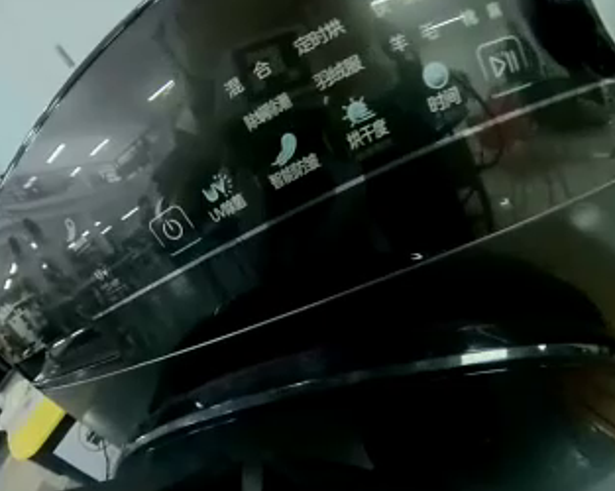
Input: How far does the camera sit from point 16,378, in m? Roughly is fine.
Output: I'd say 0.94 m.
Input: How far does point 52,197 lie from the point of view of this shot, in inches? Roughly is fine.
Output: Somewhere near 4 in.
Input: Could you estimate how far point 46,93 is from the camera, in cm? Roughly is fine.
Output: Looks like 69 cm.
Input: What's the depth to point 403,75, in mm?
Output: The camera is 92 mm from point 403,75.
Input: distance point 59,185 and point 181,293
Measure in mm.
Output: roughly 77 mm
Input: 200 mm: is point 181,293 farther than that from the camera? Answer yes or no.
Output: no
